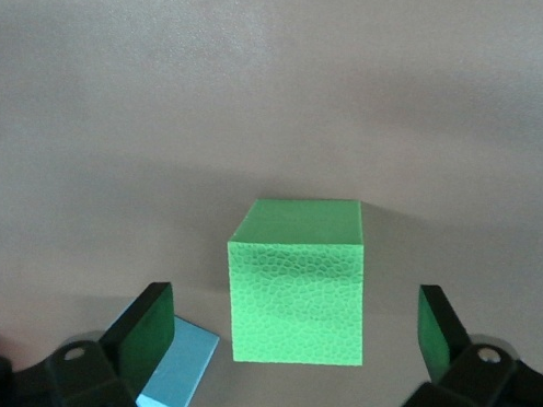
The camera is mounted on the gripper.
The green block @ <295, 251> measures 0.059m across.
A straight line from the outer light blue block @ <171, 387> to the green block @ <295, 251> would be 0.109m long.
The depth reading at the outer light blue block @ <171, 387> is 0.219m.
